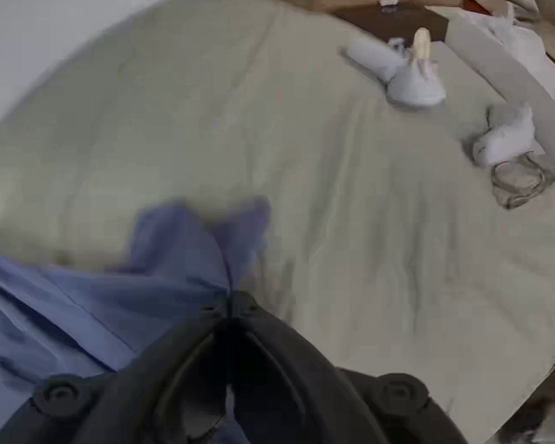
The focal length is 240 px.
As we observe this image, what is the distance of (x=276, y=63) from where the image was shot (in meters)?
0.272

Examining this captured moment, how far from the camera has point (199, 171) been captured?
8.68 inches

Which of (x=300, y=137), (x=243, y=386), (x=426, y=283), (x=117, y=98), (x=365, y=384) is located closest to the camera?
(x=365, y=384)

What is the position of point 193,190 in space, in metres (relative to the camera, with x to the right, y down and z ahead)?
(-0.077, -0.029, 0.213)

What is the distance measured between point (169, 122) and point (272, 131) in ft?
0.429

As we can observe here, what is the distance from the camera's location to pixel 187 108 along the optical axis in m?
0.258

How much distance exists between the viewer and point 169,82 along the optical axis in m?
0.288

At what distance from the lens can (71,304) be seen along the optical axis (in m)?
0.158

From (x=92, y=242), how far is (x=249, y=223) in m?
0.172

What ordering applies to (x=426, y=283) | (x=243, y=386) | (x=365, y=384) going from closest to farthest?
(x=365, y=384) < (x=243, y=386) < (x=426, y=283)

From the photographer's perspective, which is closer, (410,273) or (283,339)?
(283,339)

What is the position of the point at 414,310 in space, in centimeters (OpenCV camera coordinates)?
(10.4, 6.6, 15.8)

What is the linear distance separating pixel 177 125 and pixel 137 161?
0.209 feet

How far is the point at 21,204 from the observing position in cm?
24.8

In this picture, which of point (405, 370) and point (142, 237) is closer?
point (405, 370)

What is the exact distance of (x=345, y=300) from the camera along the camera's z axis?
16.7 cm

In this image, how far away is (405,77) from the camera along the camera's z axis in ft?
0.675

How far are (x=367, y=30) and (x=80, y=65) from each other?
75.8cm

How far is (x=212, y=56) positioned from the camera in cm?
29.9

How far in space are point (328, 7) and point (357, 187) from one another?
38.8 cm

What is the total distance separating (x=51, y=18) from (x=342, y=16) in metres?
0.952

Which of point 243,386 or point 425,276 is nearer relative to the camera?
point 243,386

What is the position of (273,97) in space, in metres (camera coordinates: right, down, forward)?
(0.000, -0.137, 0.246)
